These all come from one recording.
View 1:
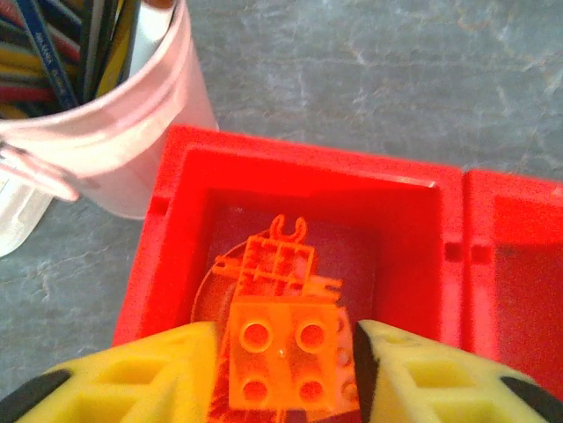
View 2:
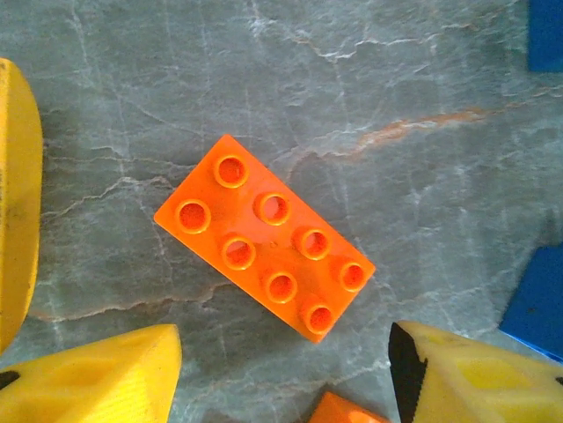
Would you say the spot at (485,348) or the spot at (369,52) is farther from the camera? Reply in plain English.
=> The spot at (369,52), I'd say.
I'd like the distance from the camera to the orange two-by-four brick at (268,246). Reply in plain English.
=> Looks like 9.9 cm.
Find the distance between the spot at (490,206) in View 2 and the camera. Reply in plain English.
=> Roughly 13.3 cm.
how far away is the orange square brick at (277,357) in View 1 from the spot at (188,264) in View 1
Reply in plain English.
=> It comes to 8.3 cm.
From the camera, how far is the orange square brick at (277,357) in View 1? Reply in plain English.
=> It's 9.1 cm away.
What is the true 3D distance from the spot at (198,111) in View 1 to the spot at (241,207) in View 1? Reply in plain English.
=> About 6.2 cm, straight-line.
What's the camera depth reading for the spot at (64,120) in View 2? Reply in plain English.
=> Depth: 9.5 cm.
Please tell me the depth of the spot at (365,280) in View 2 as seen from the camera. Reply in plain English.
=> The depth is 10.6 cm.
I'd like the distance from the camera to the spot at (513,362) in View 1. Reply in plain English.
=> It's roughly 18.9 cm from the lens.
